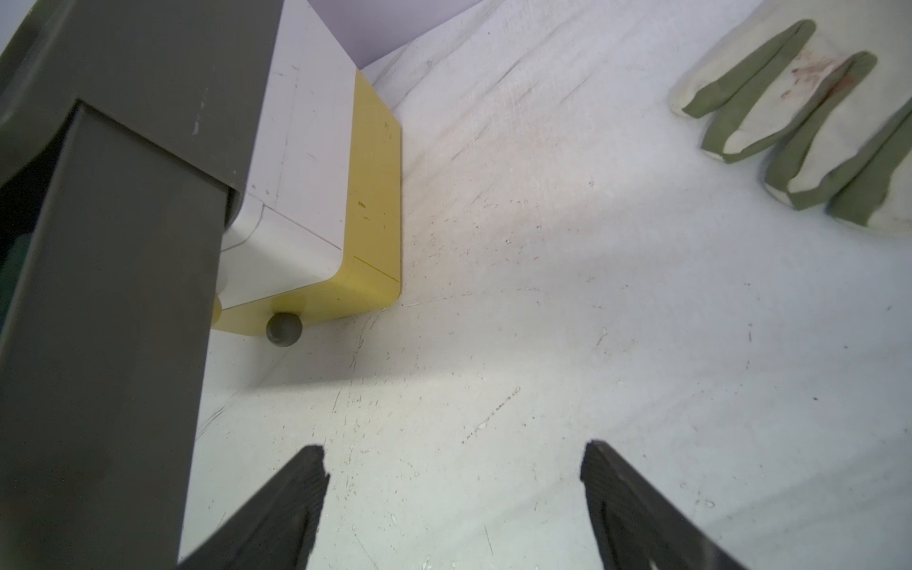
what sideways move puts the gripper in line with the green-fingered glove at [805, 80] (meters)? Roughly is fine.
Right by 0.21 m
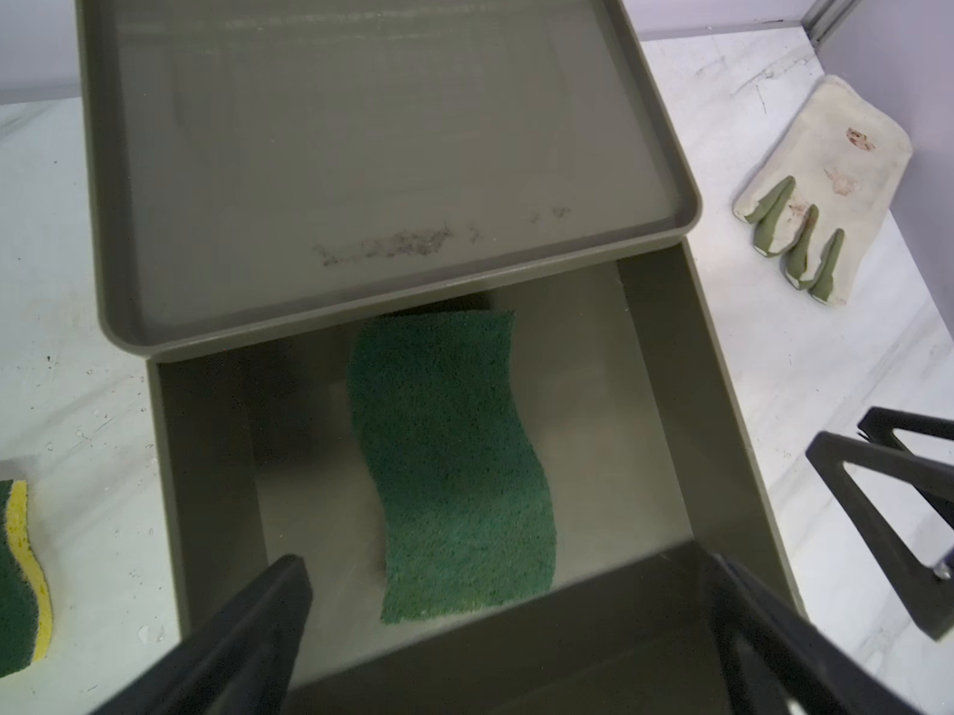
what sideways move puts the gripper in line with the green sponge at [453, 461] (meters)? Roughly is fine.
Left by 0.02 m
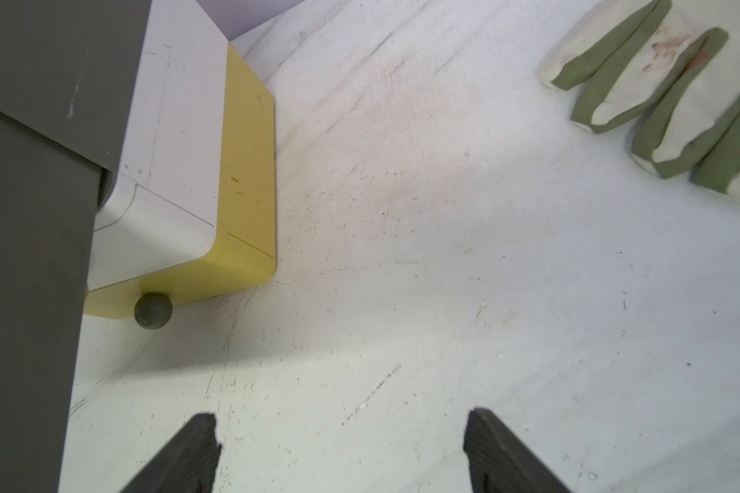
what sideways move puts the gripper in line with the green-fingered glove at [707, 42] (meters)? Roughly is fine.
Right by 0.22 m
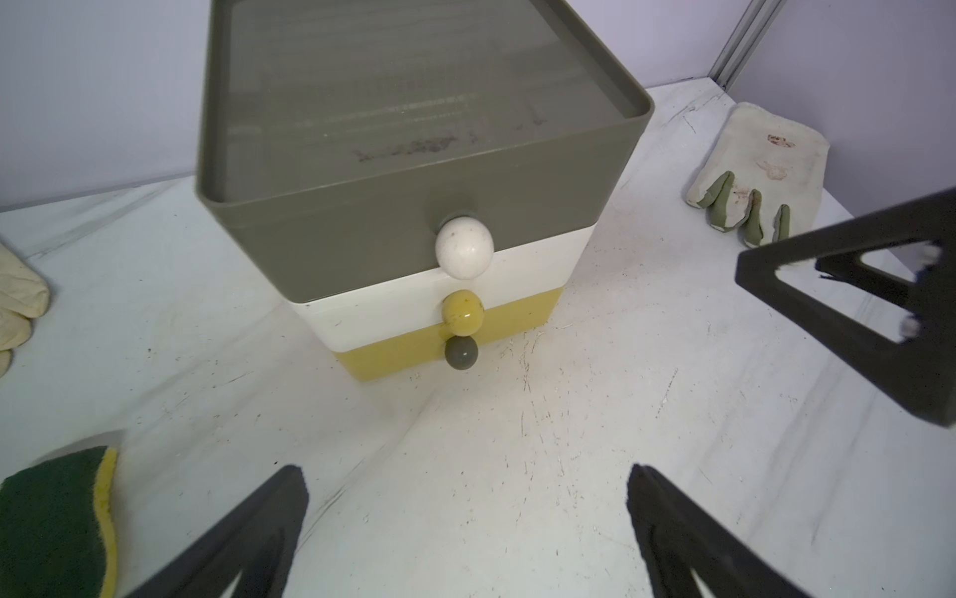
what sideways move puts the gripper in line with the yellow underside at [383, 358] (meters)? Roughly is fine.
Left by 0.07 m
